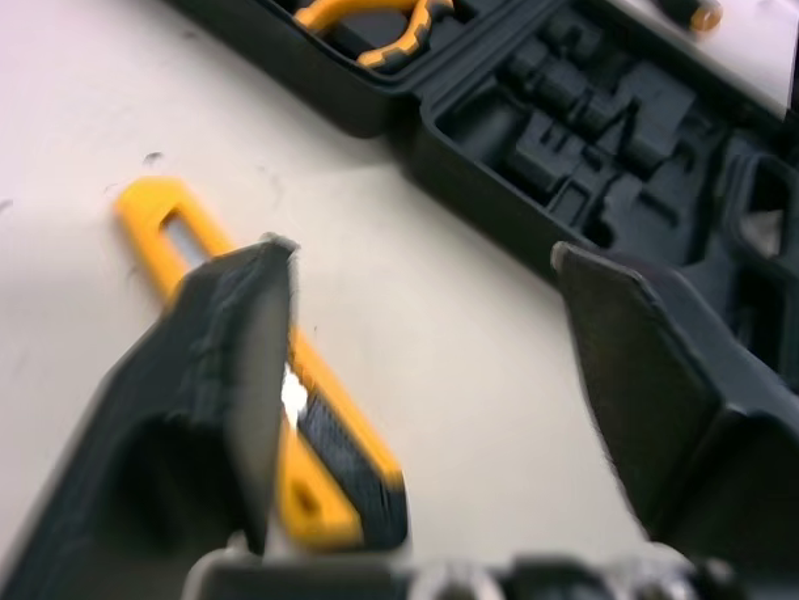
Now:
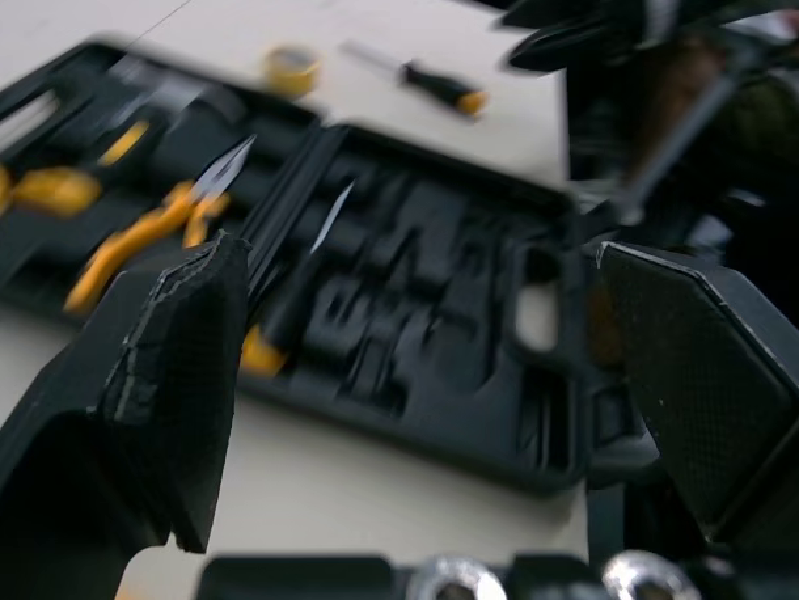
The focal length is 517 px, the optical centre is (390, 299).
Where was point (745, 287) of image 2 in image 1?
on the gripper
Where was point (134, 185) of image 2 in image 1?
out of view
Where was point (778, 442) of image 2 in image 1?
on the gripper
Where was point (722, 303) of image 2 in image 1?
on the gripper
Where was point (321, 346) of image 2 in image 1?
[530, 164]
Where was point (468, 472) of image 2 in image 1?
hidden
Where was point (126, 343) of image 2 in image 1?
on the gripper
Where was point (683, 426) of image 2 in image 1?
on the gripper
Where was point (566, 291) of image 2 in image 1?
out of view
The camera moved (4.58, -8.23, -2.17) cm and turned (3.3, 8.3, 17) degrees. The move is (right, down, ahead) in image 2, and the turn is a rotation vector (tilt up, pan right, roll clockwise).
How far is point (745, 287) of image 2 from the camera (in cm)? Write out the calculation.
Same point in image 1: it moves with the camera, so can't triangulate
Estimated depth ≈ 7.0 cm
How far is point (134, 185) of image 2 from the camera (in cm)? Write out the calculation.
Same point in image 1: out of view, so can't triangulate
Estimated depth ≈ 31.5 cm
